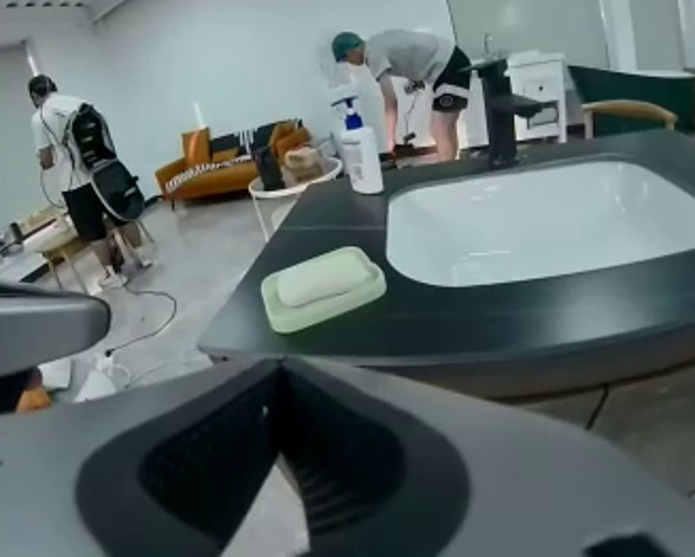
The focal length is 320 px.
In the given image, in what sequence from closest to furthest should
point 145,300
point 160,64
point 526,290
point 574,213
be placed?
point 526,290, point 574,213, point 145,300, point 160,64

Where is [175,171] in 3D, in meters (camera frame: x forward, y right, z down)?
(3.079, -1.905, -1.146)

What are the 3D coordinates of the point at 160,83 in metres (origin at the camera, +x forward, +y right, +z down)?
(2.819, -2.129, -2.196)

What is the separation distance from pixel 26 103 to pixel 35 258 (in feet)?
5.683

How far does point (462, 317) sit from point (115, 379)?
1.529 m

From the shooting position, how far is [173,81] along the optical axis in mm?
2800

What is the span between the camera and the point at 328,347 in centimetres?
28.4

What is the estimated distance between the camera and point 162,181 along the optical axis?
2.973 meters

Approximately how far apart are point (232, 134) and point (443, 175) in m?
3.201

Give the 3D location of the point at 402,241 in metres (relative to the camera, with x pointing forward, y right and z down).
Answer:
(0.460, 0.079, -0.051)

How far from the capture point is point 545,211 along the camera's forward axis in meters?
0.508

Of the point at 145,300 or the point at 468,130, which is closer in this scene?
the point at 145,300

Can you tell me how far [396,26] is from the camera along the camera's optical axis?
91.16 inches

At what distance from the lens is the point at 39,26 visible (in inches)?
68.14

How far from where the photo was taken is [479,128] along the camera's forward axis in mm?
2407

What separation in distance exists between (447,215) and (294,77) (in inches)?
113.56

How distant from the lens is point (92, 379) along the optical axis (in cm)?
93.6

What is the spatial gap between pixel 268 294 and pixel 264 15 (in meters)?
3.265

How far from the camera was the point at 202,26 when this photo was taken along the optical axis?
240.9 cm

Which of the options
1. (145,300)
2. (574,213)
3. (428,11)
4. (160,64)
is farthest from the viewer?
(160,64)

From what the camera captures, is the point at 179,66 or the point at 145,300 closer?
the point at 145,300

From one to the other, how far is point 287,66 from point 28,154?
2961mm

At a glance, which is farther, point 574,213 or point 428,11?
point 428,11
